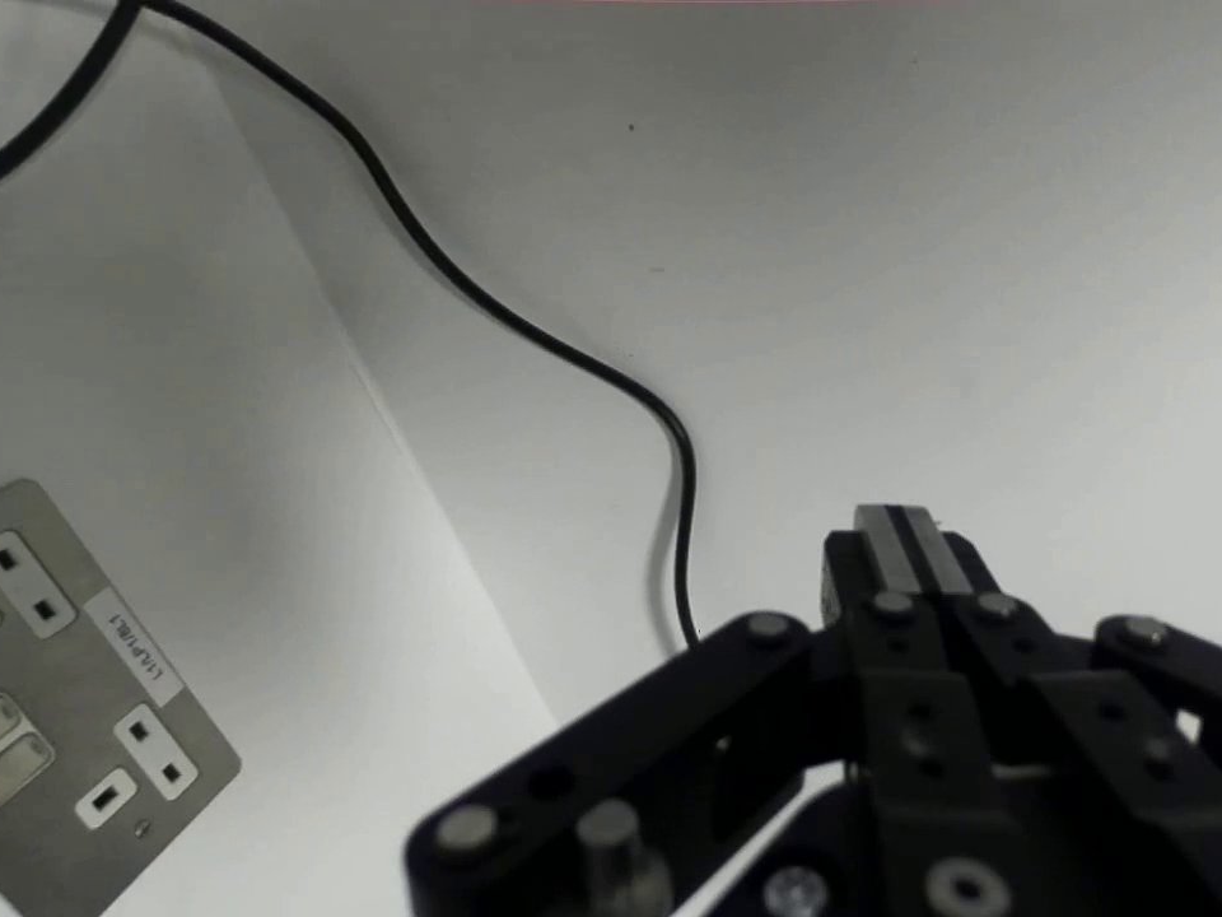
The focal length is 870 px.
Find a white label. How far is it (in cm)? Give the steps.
Pixel: (127, 638)
Edges: (97, 596), (173, 697)
Span in the image = √((173 − 97)² + (697 − 596)²) = 126 px
Real span ≈ 4.9 cm
Depth = focal length × real span / span in the image = 870 × 4.9 / 126 = 33.8 cm
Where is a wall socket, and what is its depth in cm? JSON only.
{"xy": [77, 753], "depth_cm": 31.8}
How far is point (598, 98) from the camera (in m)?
0.357
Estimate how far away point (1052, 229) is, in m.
0.331
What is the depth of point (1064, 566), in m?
0.398
